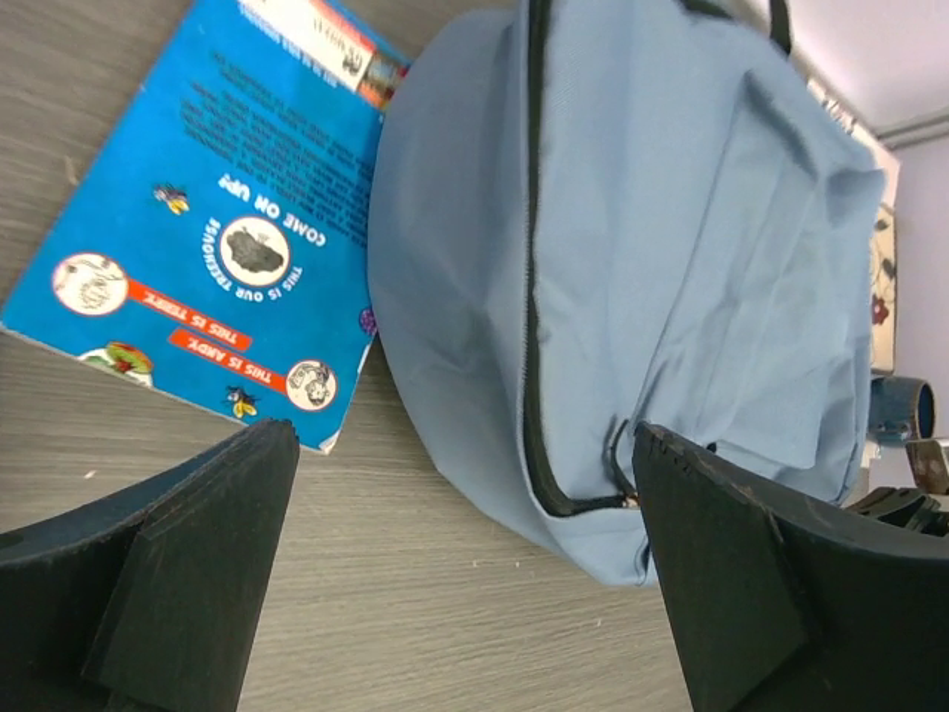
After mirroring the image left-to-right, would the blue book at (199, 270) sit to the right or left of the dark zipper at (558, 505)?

right

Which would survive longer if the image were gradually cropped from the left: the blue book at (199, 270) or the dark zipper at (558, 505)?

the dark zipper

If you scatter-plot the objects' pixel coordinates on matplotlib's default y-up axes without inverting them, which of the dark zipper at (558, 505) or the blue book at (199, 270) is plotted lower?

the blue book

